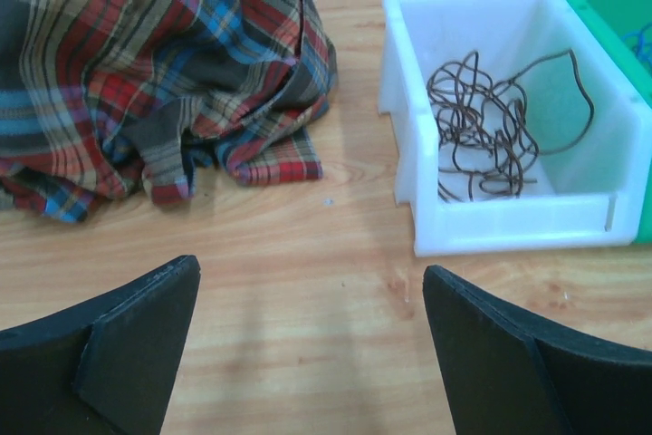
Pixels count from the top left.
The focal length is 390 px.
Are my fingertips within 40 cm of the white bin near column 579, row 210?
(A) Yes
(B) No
A
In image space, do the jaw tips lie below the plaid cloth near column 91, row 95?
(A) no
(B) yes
B
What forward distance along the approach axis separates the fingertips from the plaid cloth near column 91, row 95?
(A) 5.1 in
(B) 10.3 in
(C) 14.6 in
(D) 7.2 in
A
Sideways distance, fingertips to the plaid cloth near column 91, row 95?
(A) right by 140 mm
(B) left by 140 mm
B
